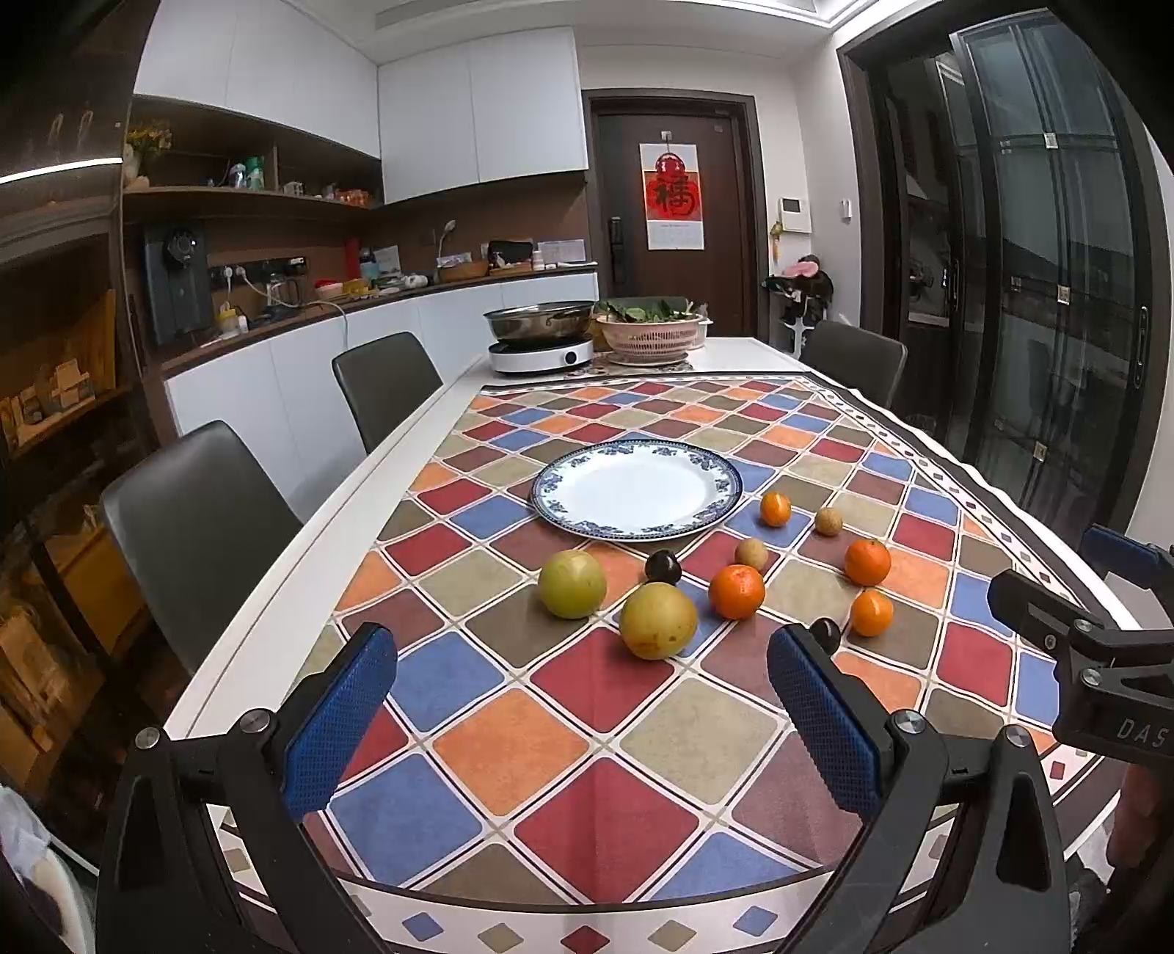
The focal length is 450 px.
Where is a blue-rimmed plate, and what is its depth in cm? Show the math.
Position in the image: (642, 488)
Edges: (531, 489), (742, 489)
Size in the image = 742 − 531 = 211 px
Actual size ≈ 21.5 cm
Distance from the camera = focal length × actual size / size in the image = 450 × 21.5 / 211 = 45.9 cm
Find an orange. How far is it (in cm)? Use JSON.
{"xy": [735, 588], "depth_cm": 28.4}
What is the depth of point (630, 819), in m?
0.18
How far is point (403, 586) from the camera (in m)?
0.36
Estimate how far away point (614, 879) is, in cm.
15.2
